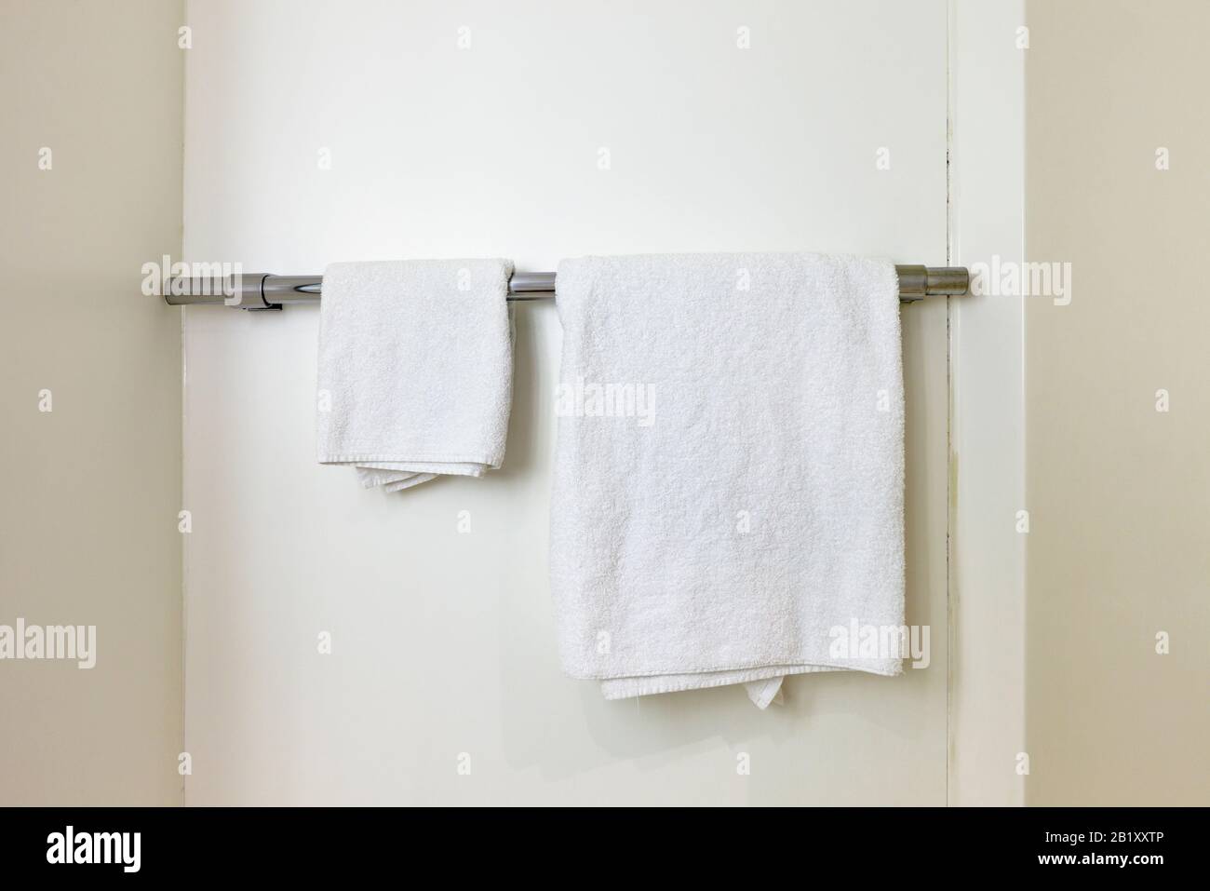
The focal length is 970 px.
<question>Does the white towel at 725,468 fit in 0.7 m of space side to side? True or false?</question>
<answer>True</answer>
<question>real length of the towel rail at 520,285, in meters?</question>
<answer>0.831 m</answer>
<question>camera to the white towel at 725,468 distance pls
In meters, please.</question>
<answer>0.962 m</answer>
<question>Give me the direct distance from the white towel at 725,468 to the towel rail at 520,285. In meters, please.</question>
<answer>0.278 m</answer>
